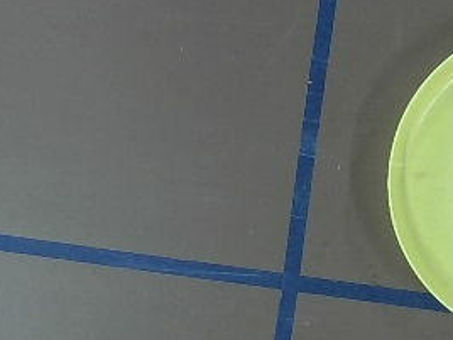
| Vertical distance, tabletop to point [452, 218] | 0 mm. |
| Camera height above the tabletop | 467 mm. |
